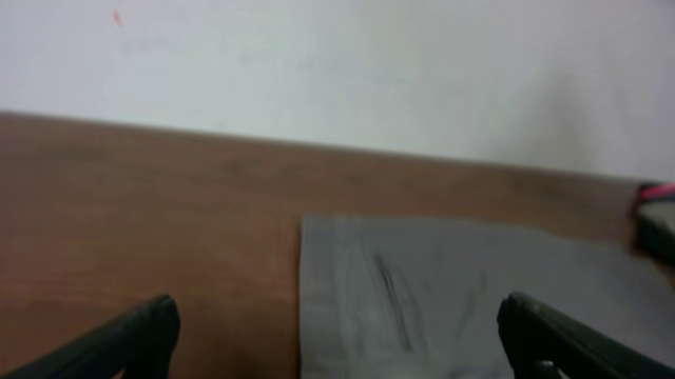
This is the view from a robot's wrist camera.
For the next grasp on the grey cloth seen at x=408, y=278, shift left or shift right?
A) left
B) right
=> B) right
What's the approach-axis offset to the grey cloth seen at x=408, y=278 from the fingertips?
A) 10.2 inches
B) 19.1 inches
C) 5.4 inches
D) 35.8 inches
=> A) 10.2 inches
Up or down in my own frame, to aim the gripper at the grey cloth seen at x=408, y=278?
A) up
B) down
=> B) down
